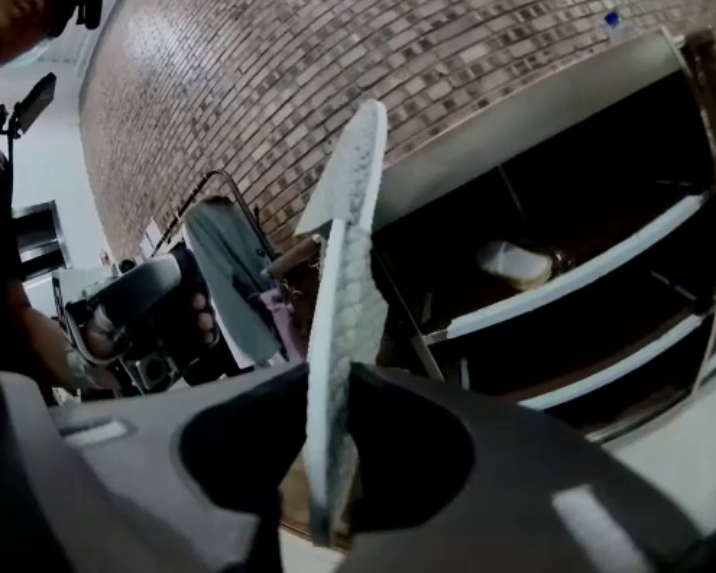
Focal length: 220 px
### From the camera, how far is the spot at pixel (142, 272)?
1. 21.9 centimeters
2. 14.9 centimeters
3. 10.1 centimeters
3

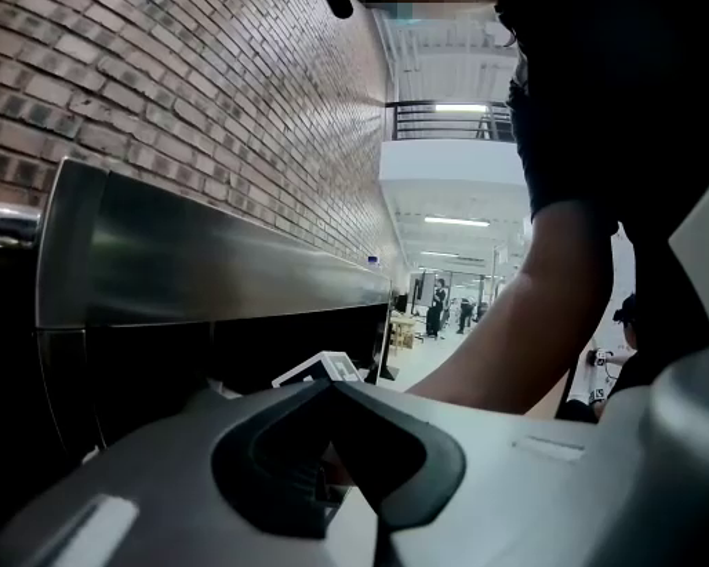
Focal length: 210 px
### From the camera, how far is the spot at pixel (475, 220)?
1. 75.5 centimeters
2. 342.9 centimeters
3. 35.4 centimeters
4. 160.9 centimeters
2

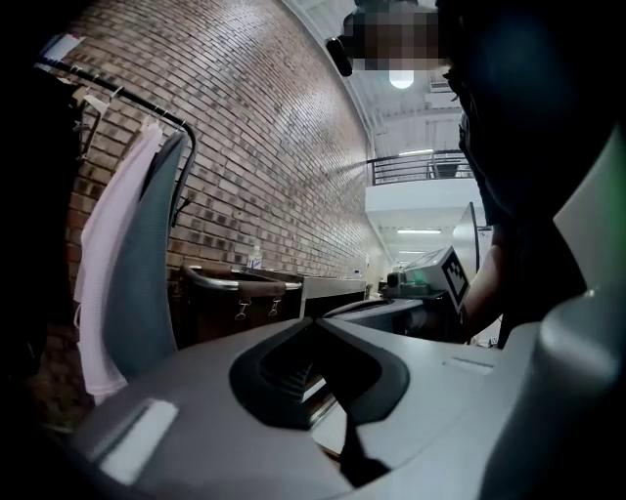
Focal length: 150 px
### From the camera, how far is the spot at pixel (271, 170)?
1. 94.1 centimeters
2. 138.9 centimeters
1

